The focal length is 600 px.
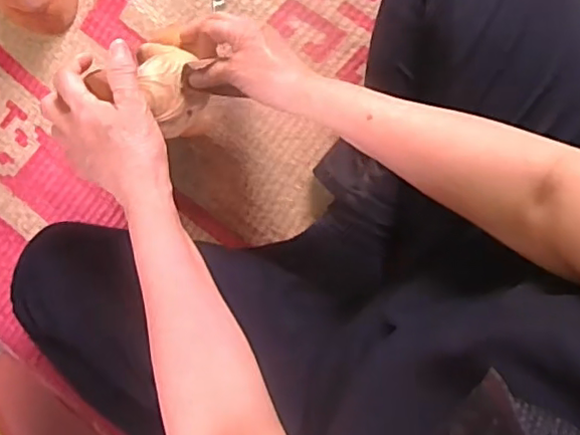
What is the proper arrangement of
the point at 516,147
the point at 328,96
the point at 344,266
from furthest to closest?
the point at 344,266, the point at 328,96, the point at 516,147

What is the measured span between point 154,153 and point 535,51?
313 mm

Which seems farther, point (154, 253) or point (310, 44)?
point (310, 44)

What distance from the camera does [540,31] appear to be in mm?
503

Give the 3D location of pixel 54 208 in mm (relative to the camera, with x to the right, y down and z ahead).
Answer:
(-270, -11, 655)

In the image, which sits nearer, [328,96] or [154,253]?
[154,253]

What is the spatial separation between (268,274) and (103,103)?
0.762 feet

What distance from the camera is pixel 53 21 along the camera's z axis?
0.63 m

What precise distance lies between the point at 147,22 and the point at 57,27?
103mm

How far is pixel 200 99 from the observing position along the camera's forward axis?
573 millimetres

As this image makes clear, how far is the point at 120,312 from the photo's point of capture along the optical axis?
524 mm

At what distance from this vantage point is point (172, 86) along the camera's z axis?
536mm

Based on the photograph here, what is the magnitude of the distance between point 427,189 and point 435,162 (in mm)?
22

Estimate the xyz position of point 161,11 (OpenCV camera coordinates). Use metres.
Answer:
(-0.145, -0.231, 0.645)

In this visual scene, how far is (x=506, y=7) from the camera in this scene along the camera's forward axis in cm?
49.6

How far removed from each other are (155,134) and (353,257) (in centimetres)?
24.3

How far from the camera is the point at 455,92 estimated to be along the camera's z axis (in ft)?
1.72

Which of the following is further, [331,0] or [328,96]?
[331,0]

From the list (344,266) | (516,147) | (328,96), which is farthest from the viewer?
(344,266)

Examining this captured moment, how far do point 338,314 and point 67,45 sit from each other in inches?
16.42

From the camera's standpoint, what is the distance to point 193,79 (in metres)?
0.54

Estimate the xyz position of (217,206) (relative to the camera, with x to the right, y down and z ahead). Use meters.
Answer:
(-0.082, -0.013, 0.657)

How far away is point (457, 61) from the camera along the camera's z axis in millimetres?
517
